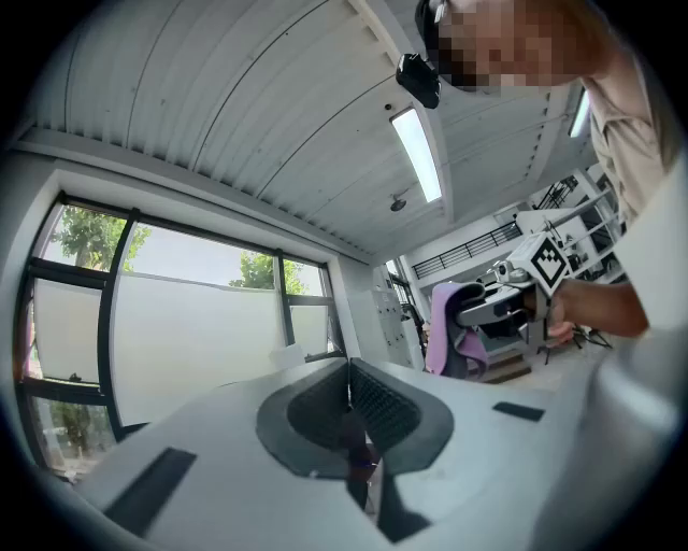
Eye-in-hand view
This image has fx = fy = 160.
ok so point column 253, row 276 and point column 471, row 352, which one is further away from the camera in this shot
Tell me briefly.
That's point column 253, row 276.
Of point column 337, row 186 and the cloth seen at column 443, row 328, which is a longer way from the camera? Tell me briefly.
I think point column 337, row 186.
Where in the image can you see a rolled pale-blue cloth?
I can't see the rolled pale-blue cloth here.
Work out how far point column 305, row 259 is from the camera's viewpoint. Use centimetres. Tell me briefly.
258 cm from the camera.
